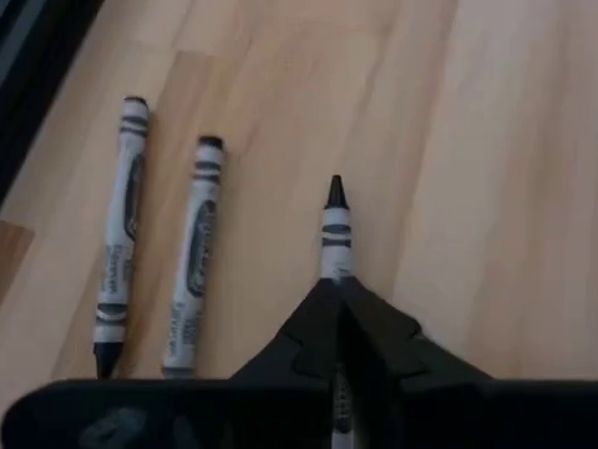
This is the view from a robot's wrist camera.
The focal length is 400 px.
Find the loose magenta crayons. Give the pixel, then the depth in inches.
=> Not in the image.
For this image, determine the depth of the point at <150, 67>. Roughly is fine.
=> 5 inches.
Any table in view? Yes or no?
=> Yes.
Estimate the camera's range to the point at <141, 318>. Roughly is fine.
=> 4 inches.
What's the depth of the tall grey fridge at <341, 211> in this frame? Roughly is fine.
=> Not in view.
